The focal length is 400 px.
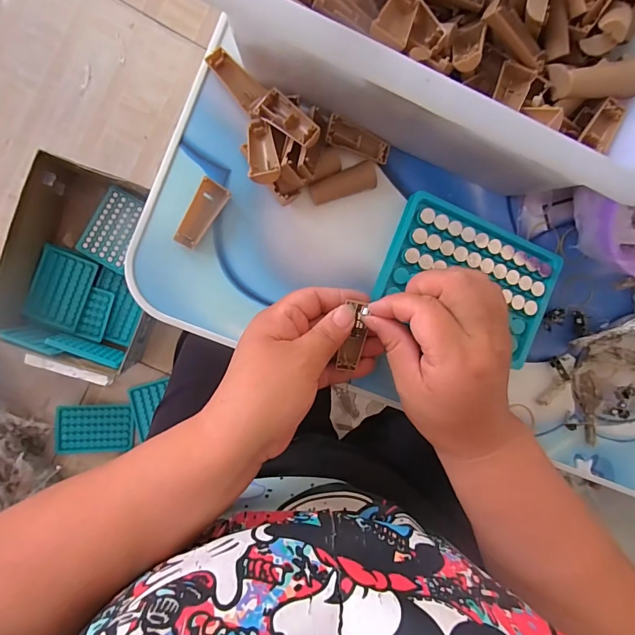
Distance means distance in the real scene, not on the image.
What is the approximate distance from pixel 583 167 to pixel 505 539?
22.6 cm

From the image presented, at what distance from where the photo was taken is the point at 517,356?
1.034 feet

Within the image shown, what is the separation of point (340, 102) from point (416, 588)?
308 millimetres

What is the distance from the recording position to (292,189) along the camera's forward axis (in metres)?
0.290

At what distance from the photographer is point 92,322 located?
2.492ft

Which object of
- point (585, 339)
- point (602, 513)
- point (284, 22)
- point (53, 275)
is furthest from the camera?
point (53, 275)

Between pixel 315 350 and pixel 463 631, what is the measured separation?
15.9cm

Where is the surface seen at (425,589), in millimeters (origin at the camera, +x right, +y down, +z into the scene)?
(57, 146, 214)

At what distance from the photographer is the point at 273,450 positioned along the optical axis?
0.807ft

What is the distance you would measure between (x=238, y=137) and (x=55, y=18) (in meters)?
0.754

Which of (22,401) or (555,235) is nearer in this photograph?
(555,235)

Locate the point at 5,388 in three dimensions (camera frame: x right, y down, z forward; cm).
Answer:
(-59.5, 13.5, 76.5)

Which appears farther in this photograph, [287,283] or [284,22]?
[287,283]

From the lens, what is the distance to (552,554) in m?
0.250

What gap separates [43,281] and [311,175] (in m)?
0.680

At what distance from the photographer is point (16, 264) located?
2.233ft

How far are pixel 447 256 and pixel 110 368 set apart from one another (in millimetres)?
602

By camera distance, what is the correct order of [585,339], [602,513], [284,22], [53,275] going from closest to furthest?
[284,22], [585,339], [602,513], [53,275]

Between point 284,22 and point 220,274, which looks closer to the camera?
point 284,22

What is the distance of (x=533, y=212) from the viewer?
0.332 metres

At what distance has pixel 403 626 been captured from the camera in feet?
0.629

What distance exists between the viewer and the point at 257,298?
0.303 meters

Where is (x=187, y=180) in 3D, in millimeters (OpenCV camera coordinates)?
(-94, -100, 291)
